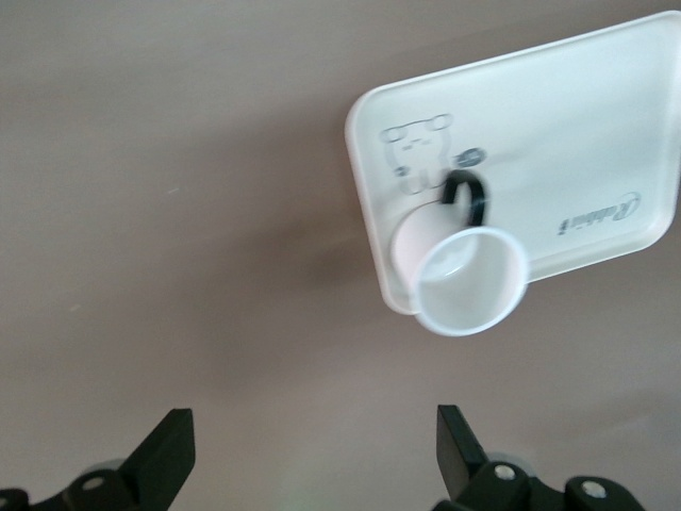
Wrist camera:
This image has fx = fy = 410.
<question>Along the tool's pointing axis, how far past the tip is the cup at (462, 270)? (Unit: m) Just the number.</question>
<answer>0.253</answer>
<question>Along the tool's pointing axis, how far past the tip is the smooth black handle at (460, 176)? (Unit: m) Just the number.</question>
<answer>0.175</answer>
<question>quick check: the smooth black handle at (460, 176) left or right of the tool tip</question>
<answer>right</answer>
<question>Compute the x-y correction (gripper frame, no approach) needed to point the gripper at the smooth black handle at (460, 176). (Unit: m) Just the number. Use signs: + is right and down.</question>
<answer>(0.103, -0.114)</answer>
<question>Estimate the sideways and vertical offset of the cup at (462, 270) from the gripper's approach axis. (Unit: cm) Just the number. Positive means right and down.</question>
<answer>(12.9, -2.9)</answer>
